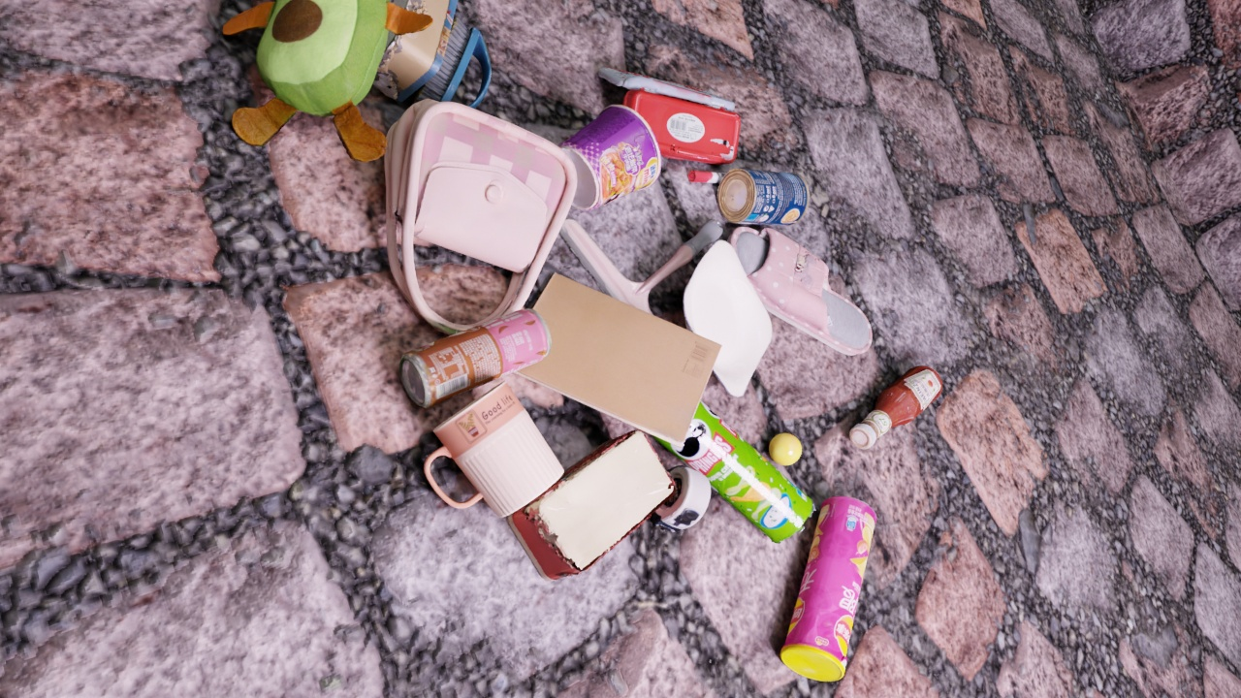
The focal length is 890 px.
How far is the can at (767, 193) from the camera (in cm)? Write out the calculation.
Edges: (716, 194), (808, 200)
Real size across the view ≈ 12.9 cm
Apparent size = √((808 − 716)² + (200 − 194)²) = 92 px
Depth = focal length × real size / apparent size = 890 × 12.9 / 92 = 124.8 cm
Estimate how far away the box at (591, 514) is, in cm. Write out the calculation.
Edges: (529, 556), (657, 453)
Real size across the view ≈ 16.7 cm
Apparent size = √((657 − 529)² + (556 − 453)²) = 164 px
Depth = focal length × real size / apparent size = 890 × 16.7 / 164 = 90.6 cm
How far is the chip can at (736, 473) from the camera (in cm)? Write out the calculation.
Edges: (688, 428), (803, 527)
Real size across the view ≈ 17.5 cm
Apparent size = √((803 − 688)² + (527 − 428)²) = 152 px
Depth = focal length × real size / apparent size = 890 × 17.5 / 152 = 102.5 cm
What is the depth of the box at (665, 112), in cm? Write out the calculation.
Edges: (598, 75), (736, 111)
Real size across the view ≈ 19.6 cm
Apparent size = √((736 − 598)² + (111 − 75)²) = 143 px
Depth = focal length × real size / apparent size = 890 × 19.6 / 143 = 122.0 cm
